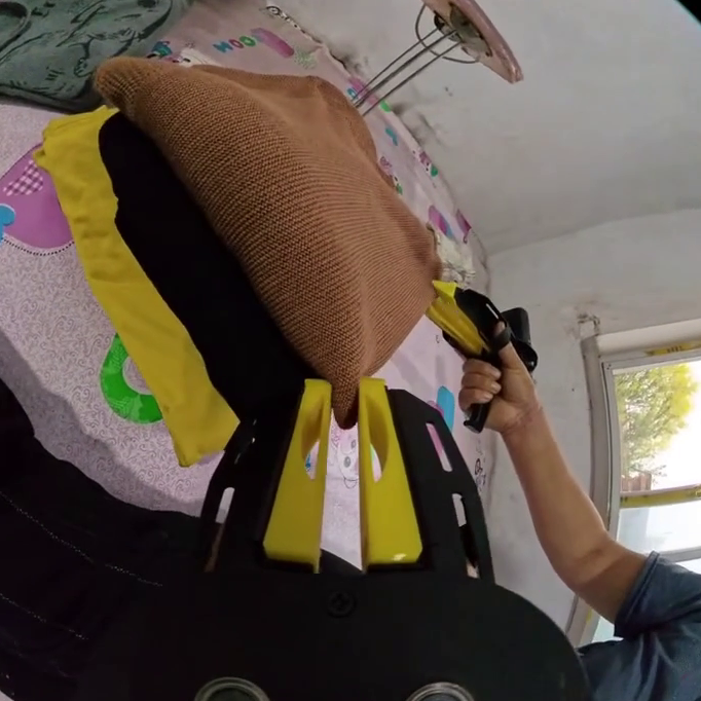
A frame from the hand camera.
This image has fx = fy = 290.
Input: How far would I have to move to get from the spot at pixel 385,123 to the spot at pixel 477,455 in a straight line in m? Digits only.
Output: 1.49
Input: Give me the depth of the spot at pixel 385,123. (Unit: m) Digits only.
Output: 1.06
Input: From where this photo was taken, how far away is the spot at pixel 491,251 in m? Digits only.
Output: 1.81
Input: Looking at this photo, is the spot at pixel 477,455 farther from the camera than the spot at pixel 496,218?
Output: no
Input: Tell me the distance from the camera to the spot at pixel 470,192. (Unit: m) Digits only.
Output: 1.46
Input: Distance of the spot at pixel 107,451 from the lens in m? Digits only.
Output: 0.23
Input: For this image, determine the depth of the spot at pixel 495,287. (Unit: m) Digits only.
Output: 1.72
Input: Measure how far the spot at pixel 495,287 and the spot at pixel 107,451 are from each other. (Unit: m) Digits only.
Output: 1.98
